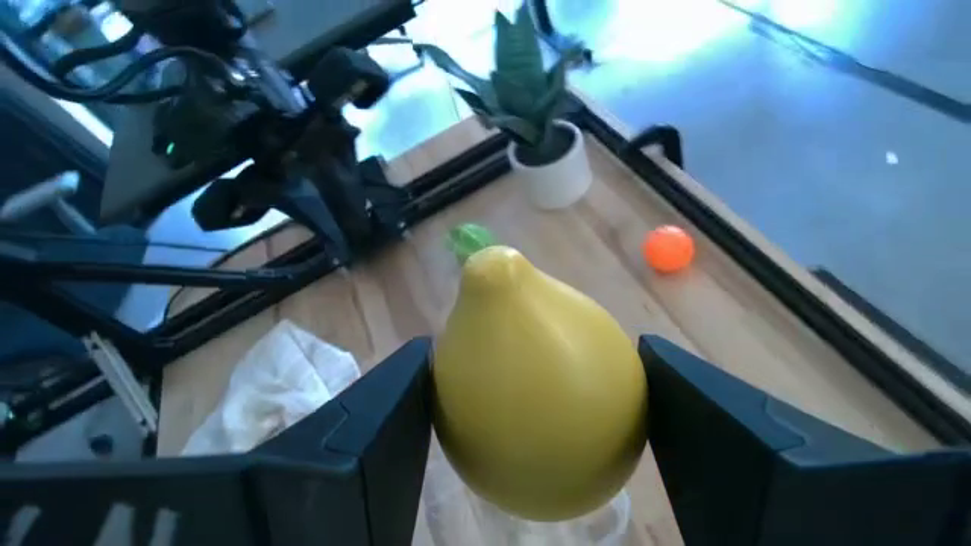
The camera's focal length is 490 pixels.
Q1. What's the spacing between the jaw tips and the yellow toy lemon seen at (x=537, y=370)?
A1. Roughly 25 mm

